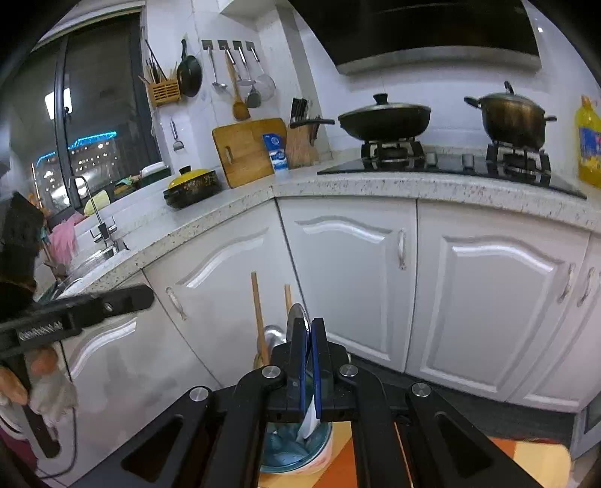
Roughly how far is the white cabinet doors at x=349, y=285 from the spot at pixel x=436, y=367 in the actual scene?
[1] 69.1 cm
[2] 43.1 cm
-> 2
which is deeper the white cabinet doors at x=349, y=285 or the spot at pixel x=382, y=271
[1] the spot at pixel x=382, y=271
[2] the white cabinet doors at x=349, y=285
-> 2
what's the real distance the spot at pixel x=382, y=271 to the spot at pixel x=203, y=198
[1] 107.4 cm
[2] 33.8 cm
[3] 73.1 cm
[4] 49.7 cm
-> 3
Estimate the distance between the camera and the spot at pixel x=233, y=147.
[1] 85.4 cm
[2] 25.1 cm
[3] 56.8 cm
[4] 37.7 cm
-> 1
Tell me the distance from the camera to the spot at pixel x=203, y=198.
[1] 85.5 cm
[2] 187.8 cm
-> 1
